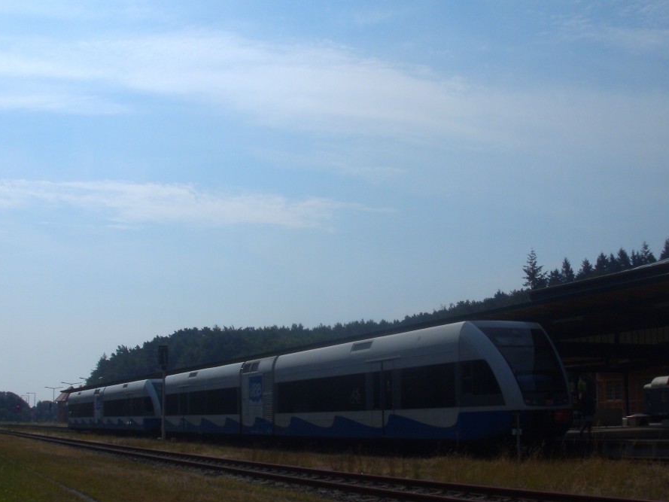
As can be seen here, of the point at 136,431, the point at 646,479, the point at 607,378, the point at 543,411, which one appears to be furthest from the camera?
the point at 607,378

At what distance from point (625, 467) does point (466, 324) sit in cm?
594

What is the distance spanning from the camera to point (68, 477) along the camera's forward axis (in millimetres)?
20055

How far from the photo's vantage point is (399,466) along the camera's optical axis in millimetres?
20299

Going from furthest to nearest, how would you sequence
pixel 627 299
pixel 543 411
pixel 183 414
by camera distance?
pixel 183 414 → pixel 627 299 → pixel 543 411

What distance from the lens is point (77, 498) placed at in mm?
15289

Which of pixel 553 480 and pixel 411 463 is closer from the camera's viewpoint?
pixel 553 480

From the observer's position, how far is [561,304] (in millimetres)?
24870

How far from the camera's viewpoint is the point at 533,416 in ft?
63.2

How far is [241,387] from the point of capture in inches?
1323

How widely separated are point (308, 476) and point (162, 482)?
11.0ft

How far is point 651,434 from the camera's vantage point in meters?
29.0

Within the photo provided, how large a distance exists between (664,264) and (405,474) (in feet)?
51.0

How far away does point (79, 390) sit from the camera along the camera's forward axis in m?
69.8

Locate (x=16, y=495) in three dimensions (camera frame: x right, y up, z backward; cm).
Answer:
(-571, -441, -1524)

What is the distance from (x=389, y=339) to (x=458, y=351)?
11.7ft

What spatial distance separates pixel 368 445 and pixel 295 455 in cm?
227

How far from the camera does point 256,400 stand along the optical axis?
105 feet

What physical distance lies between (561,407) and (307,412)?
33.4ft

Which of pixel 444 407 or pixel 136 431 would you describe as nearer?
pixel 444 407

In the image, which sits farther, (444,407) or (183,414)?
(183,414)

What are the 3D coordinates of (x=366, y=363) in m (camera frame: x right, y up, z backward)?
(0.93, -3.24, -24.09)

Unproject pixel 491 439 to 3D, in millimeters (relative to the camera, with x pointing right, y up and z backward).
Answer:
(3685, -4451, -19477)
